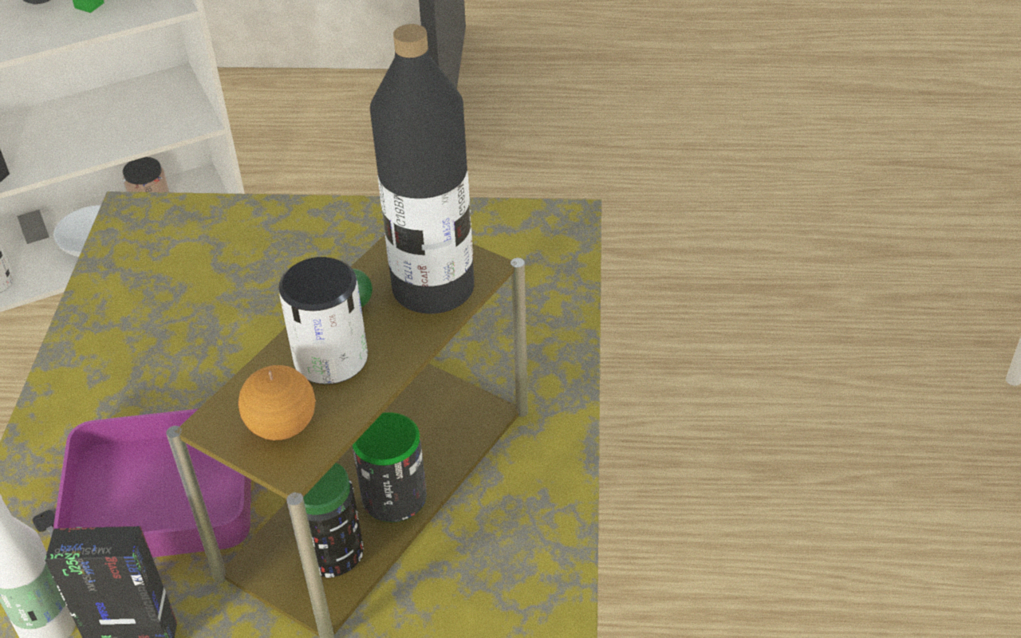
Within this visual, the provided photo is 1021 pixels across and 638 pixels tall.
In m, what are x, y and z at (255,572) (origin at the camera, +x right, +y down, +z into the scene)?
(-0.277, 0.276, 1.422)

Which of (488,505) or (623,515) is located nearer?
(488,505)

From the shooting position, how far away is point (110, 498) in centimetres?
150.6

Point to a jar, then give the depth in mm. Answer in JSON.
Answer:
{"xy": [334, 522], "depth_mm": 1346}

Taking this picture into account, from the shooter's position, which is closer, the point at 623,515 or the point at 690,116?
the point at 623,515

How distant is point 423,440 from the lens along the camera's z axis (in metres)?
1.548

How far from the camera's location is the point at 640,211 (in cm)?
283.4

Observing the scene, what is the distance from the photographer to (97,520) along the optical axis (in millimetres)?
1484

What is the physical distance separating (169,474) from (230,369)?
0.175 metres

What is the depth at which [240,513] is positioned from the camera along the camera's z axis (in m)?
1.437

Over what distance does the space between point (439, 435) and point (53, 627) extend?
47.2cm

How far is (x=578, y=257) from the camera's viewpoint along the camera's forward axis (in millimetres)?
1779

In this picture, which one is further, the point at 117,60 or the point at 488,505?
the point at 117,60

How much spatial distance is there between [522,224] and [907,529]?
3.001 ft

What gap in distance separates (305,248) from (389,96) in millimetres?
647

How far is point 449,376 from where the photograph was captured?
162.0 centimetres

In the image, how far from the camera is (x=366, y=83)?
320.1cm

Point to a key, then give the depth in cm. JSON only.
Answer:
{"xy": [45, 521], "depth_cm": 148.4}

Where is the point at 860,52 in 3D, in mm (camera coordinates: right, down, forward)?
(868, -662, 3241)
